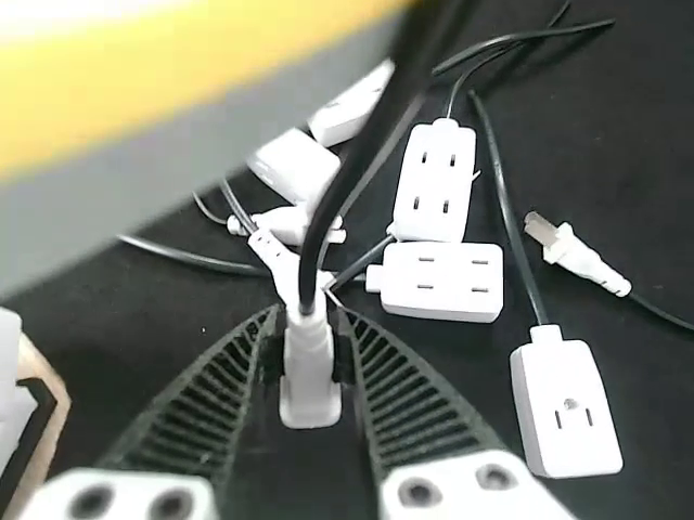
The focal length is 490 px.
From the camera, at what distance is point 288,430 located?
0.20 metres

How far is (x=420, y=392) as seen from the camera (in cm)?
9.8

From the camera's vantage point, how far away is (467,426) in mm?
89

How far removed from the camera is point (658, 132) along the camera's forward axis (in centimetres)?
25.2

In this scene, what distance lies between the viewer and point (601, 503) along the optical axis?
194 millimetres

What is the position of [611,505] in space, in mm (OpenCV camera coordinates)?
(106, 99, 193)

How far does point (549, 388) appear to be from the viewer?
0.19 meters

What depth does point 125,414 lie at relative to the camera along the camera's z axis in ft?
0.67

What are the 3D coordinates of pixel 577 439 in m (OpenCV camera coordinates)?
(0.087, 0.069, 0.182)

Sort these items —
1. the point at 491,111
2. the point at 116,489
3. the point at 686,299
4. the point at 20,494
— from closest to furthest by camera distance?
1. the point at 116,489
2. the point at 20,494
3. the point at 686,299
4. the point at 491,111

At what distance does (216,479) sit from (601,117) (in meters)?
0.26

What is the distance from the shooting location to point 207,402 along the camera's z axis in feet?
0.31

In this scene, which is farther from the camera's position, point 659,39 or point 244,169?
point 659,39

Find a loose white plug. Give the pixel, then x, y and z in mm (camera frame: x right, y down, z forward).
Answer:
(575,250), at (101, -1, 213)

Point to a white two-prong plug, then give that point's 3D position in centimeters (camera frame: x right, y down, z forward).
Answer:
(307, 381), at (-0.8, 3.2, 12.4)

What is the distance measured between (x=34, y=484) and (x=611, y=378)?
9.40 inches

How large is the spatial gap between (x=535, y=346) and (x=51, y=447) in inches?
7.85

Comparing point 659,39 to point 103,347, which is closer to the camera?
point 103,347

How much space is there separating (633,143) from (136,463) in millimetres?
264
